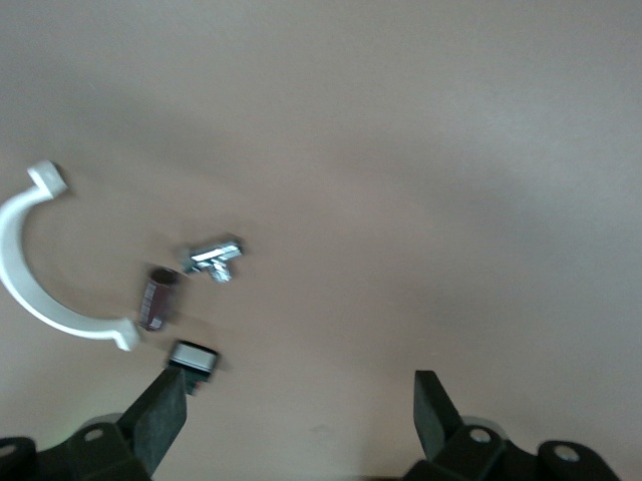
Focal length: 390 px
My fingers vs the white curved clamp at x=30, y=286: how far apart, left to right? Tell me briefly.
From here, 11.5 inches left.
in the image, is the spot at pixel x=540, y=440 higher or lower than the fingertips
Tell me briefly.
In the image, the spot at pixel x=540, y=440 appears lower than the fingertips.
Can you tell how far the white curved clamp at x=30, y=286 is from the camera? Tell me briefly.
I'd estimate 15.6 inches.
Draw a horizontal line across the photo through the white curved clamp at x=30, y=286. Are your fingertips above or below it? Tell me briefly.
The fingertips appear below the white curved clamp at x=30, y=286 in the photo.
